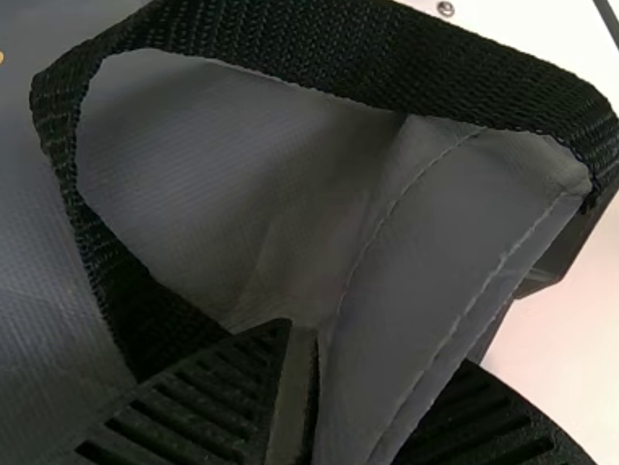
From the lens, the point at (x=556, y=18) is about 528 millimetres away.
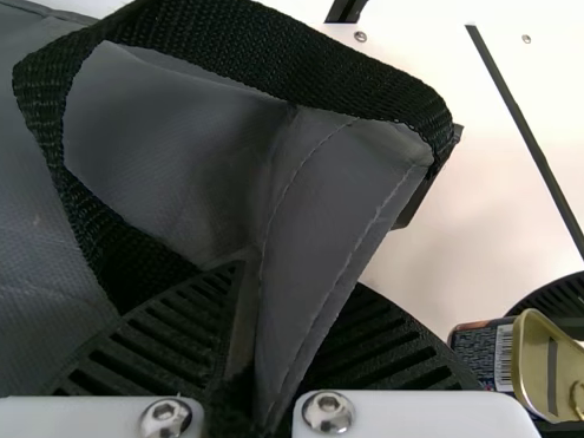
From the lens, the point at (x=431, y=229) is about 420 millimetres away.
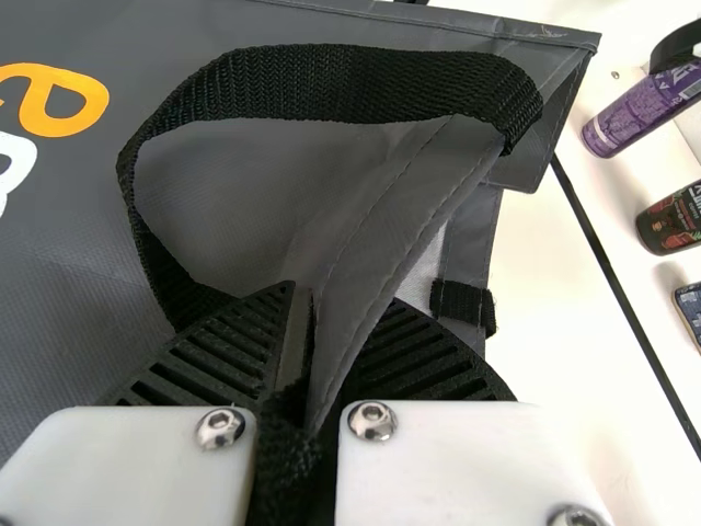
From the lens, the point at (x=641, y=377) is about 443 millimetres away.
